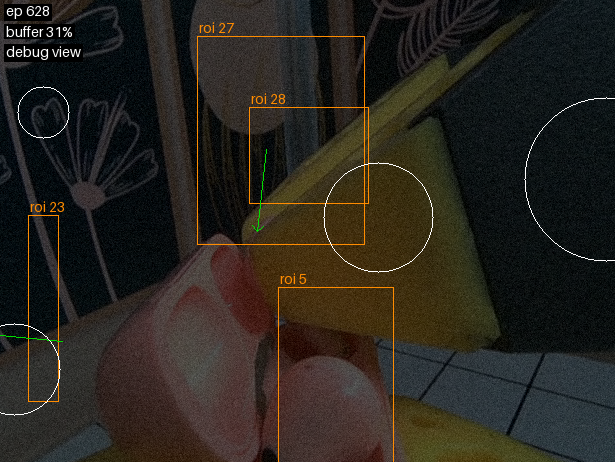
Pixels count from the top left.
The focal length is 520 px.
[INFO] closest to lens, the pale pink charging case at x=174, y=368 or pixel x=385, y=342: The pale pink charging case at x=174, y=368.
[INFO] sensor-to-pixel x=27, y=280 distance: 536 millimetres.
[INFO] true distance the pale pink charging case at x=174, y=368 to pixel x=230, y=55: 739 millimetres.
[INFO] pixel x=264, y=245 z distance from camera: 86 millimetres.
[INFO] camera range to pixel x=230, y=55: 739 millimetres.
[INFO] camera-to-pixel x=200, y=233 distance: 730 millimetres.
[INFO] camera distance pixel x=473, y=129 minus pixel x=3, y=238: -444 millimetres.
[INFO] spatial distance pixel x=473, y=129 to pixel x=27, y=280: 567 millimetres.
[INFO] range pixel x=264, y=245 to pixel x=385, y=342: 649 millimetres.
